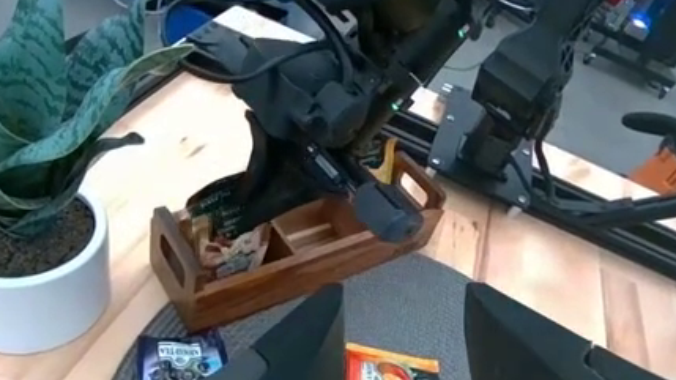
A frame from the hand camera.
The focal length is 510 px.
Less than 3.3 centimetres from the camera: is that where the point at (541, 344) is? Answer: No.
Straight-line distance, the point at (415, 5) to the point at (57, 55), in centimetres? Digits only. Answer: 18.1
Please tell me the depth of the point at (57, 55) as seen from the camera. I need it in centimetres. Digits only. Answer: 26.2
